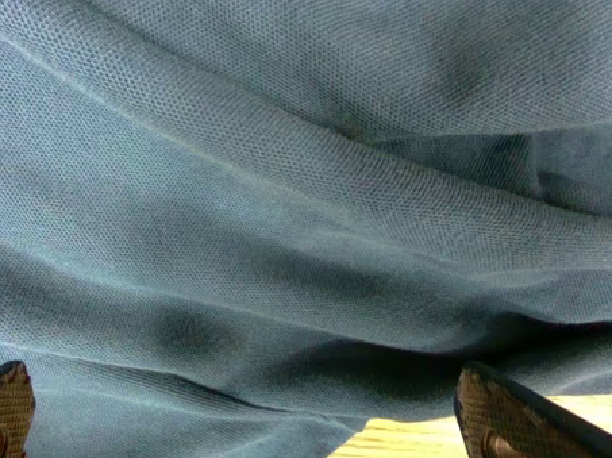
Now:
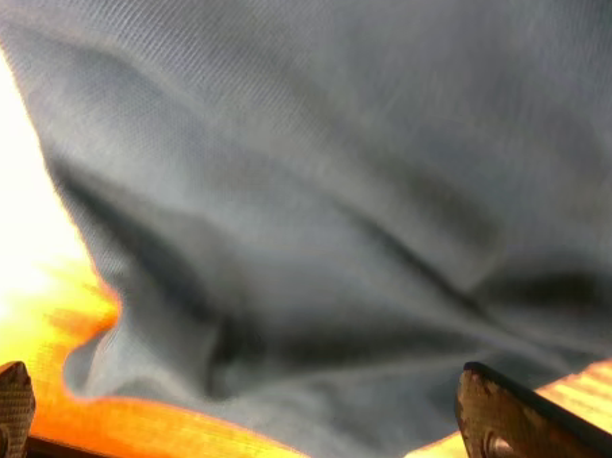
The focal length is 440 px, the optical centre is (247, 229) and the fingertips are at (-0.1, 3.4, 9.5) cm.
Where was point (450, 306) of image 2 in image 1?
[213, 401]
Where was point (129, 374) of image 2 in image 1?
out of view
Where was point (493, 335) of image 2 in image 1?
[270, 416]
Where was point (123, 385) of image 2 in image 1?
out of view
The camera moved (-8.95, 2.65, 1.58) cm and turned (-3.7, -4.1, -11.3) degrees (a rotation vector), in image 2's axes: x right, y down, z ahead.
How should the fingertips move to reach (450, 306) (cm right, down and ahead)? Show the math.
In image 1: (213, 401)
Lens distortion: small
Corrected for the turn = (213, 401) rotated by (3.7, 4.1, 11.3) degrees = (215, 362)
Shift in x = 215 − 450 = -235 px
Pixels from centre = 215 − 247 = -32 px
Depth = (focal length × move right − pixels from centre × move ahead) / shift = (440 × (-8.95) − (-32) × 1.58) / (-235) = (-3938 − (-50.56)) / (-235) = -3887.44 / (-235) = 16.5 cm
Right of the camera = (x − centre x) × depth / focal length = (450 − 247) × 16.5 / 440 = 7.6 cm
Down from the camera = (y − centre y) × depth / focal length = (306 − 229) × 16.5 / 440 = 2.9 cm
Offset = (right, down, depth) − fingertips = (7.6, 2.9, 16.5) − (-0.1, 3.4, 9.5) = (7.7, -0.5, 7.0) cm
Between the fingers? no
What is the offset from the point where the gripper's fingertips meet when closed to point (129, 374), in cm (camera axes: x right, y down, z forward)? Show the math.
In image 1: out of view, so can't triangulate
Depth ≈ 17.0 cm
Right of the camera = (x − centre x) × depth / focal length = (129 − 247) × 17.0 / 440 = -4.6 cm
Down from the camera = (y − centre y) × depth / focal length = (374 − 229) × 17.0 / 440 = 5.6 cm
Offset = (right, down, depth) − fingertips = (-4.6, 5.6, 17.0) − (-0.1, 3.4, 9.5) = (-4.5, 2.2, 7.5) cm
Between the fingers? no
